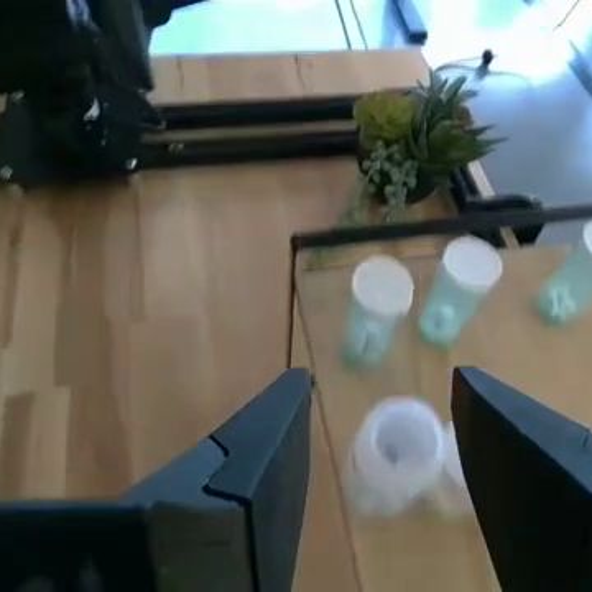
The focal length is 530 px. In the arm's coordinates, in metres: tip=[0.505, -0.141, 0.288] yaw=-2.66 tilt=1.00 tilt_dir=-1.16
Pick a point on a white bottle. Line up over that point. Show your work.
White bottle: pixel (398, 448)
Spot straight below the gripper: below the picture
Offset right in the picture ≈ 0.019 m
Offset up in the picture ≈ 0.016 m
Picture right, in the arm's axes = (cos(yaw), sin(yaw)) = (cos(-2.66), sin(-2.66)) = (-0.886, -0.463)
Picture up, in the arm's axes = (-sin(yaw), cos(yaw)) = (0.463, -0.886)
Move = offset right · picture right + offset up · picture up = 0.019 · (-0.886, -0.463) + 0.016 · (0.463, -0.886) = (-0.009, -0.023) m
Goal = tip + move = (0.505, -0.141) + (-0.009, -0.023) = (0.496, -0.164) m
Length of the move = √((-0.009)² + (-0.023)²) = 0.025 m
Already lined up (within 0.02 m)? 0.025 ≥ 0.02, so no
